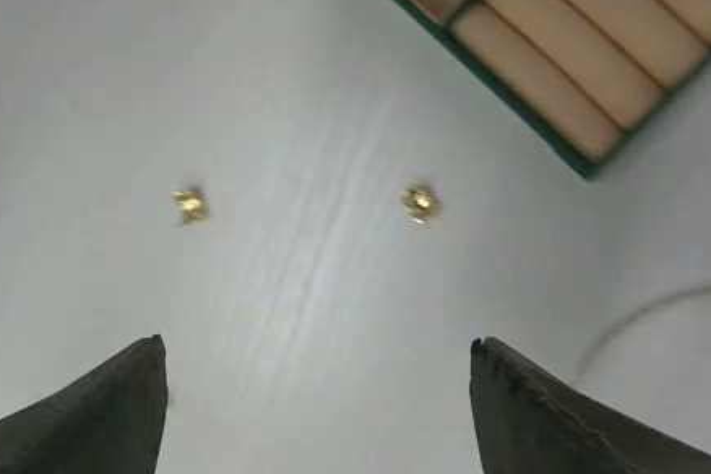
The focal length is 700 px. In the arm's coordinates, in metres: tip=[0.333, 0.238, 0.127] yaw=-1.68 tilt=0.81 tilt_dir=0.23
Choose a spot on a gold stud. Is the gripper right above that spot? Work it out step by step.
Gold stud: at (419, 200)
Where the gripper would land: (423, 276)
Offset right in the picture ~ -0.001 m
Offset up in the picture ~ 0.028 m
Picture right, in the arm's axes = (cos(yaw), sin(yaw)) = (cos(-1.68), sin(-1.68)) = (-0.109, -0.994)
Picture up, in the arm's axes = (-sin(yaw), cos(yaw)) = (0.994, -0.109)
Move = offset right * picture right + offset up * picture up = -0.001 * (-0.109, -0.994) + 0.028 * (0.994, -0.109) = (0.028, -0.002) m
Goal = tip + move = (0.333, 0.238) + (0.028, -0.002) = (0.361, 0.236) m
Length of the move = sqrt(0.028**2 + (-0.002)**2) = 0.028 m
Lined up (within 0.02 m)? 0.028 >= 0.02, so no
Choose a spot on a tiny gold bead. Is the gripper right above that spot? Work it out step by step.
Tiny gold bead: at (190, 200)
Where the gripper would land: (423, 276)
Offset right in the picture ~ -0.095 m
Offset up in the picture ~ 0.028 m
Picture right, in the arm's axes = (cos(yaw), sin(yaw)) = (cos(-1.68), sin(-1.68)) = (-0.109, -0.994)
Picture up, in the arm's axes = (-sin(yaw), cos(yaw)) = (0.994, -0.109)
Move = offset right * picture right + offset up * picture up = -0.095 * (-0.109, -0.994) + 0.028 * (0.994, -0.109) = (0.038, 0.091) m
Goal = tip + move = (0.333, 0.238) + (0.038, 0.091) = (0.371, 0.329) m
Length of the move = sqrt(0.038**2 + 0.091**2) = 0.099 m
Lined up (within 0.02 m)? 0.099 >= 0.02, so no
